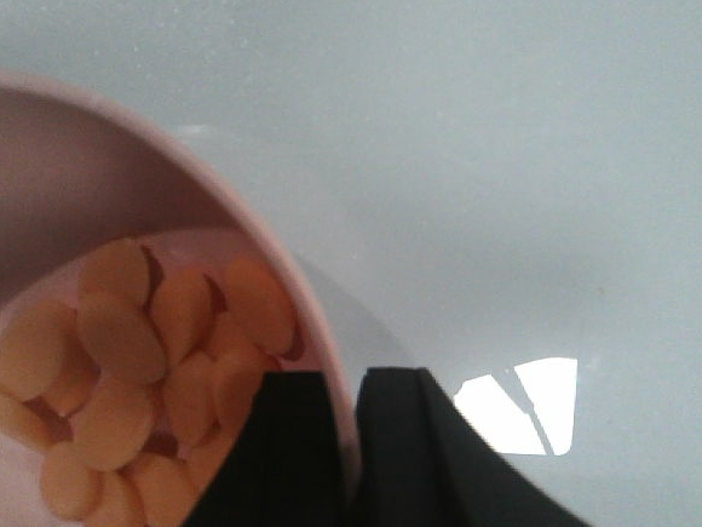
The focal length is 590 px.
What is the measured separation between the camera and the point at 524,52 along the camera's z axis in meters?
0.148

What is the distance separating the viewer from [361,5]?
0.486ft

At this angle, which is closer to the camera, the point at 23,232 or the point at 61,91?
the point at 61,91

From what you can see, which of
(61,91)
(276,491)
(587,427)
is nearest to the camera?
(276,491)

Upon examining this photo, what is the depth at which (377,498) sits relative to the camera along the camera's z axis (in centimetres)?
8.0

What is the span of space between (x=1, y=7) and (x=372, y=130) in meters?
0.101

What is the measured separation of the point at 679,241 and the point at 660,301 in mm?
16

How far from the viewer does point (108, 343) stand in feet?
0.478

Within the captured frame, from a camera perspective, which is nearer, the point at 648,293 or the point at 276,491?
the point at 276,491

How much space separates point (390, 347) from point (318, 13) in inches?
3.43

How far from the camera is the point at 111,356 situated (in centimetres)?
14.6

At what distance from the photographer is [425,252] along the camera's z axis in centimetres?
15.6

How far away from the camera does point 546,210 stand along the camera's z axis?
153mm

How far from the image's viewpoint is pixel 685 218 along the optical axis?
0.499ft

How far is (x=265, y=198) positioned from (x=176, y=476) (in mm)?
73

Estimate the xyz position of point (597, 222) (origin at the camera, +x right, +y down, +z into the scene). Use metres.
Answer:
(0.062, -0.010, 0.153)

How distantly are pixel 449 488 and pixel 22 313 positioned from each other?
121 mm

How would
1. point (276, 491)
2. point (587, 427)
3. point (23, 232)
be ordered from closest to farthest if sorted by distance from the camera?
point (276, 491)
point (23, 232)
point (587, 427)

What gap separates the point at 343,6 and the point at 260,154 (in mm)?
42

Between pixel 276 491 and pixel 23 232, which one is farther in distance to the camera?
pixel 23 232

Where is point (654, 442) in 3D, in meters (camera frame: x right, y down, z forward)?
(0.079, 0.047, 0.160)

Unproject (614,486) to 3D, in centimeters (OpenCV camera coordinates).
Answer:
(6.9, 5.9, 16.2)

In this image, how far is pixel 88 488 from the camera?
14.5 cm
